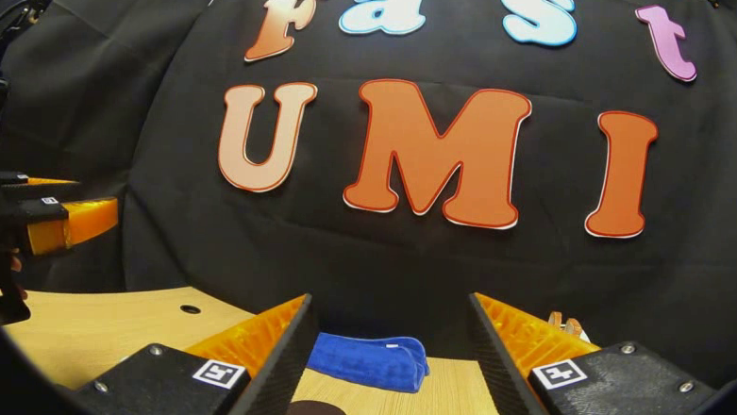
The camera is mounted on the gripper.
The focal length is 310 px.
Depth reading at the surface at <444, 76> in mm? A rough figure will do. 585
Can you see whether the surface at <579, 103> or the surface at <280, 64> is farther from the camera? surface at <280, 64>
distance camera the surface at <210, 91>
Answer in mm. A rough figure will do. 797
